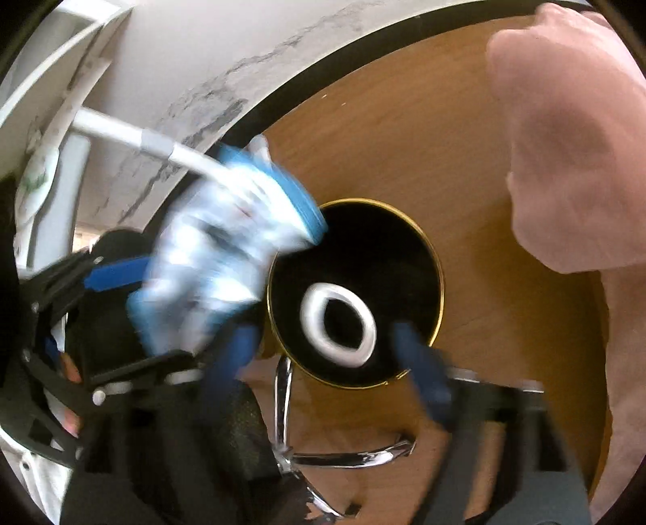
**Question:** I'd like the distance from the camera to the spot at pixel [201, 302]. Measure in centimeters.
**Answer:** 13.6 cm

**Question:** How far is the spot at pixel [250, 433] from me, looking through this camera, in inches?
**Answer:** 8.5 in

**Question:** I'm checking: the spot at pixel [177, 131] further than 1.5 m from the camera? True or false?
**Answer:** false

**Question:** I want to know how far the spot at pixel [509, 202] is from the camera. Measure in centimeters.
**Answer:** 41.4 cm

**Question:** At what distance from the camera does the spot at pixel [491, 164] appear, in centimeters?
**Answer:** 43.9 cm

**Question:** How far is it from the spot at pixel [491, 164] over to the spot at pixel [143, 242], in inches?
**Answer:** 26.2 in

